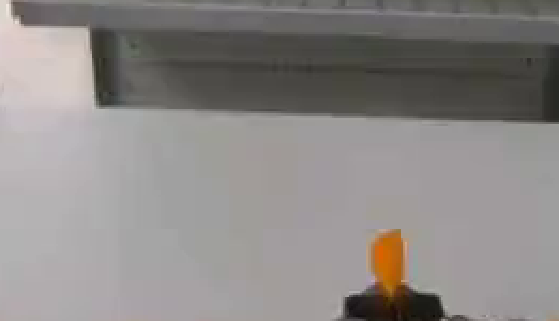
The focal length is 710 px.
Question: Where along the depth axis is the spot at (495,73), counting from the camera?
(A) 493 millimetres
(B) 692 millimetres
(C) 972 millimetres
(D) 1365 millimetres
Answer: (D) 1365 millimetres

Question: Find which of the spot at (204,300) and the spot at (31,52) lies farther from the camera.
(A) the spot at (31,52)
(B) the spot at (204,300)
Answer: (A) the spot at (31,52)

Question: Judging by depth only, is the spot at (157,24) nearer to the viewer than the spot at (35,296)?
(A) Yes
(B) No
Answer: (B) No

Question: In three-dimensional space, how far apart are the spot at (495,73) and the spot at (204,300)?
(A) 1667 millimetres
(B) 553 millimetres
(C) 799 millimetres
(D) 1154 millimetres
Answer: (D) 1154 millimetres

